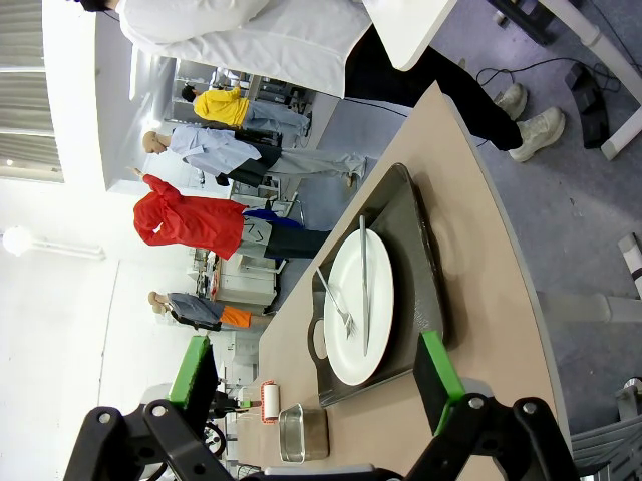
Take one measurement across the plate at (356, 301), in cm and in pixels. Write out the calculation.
Actual span ≈ 25.0 cm
Edges: (359, 231), (359, 383)
Span in the image = 383 - 231 = 152 px
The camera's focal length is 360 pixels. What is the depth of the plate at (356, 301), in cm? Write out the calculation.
Distance = focal length · actual span / span in the image = 360 · 25.0 / 152 = 59.2 cm
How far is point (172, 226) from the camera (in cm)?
252.5
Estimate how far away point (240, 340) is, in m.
5.29
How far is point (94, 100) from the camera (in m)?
2.99
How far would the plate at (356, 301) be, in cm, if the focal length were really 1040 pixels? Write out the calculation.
Distance = focal length · actual span / span in the image = 1040 · 25.0 / 152 = 171.1 cm
